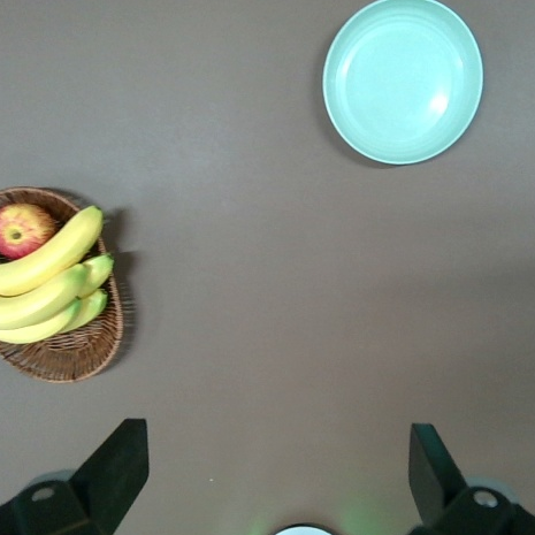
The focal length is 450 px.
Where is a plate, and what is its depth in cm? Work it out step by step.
Position in the image: (402, 82)
Endpoints: (322, 81), (482, 81)
Span in pixels = 482 - 322 = 160 px
Real span ~ 20.0 cm
Distance = focal length * real span / span in pixels = 450 * 20.0 / 160 = 56.2 cm
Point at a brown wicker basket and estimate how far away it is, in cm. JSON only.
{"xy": [71, 356], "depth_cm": 65.0}
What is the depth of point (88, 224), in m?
0.559
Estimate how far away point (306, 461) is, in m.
0.697
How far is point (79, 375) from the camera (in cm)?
63.8
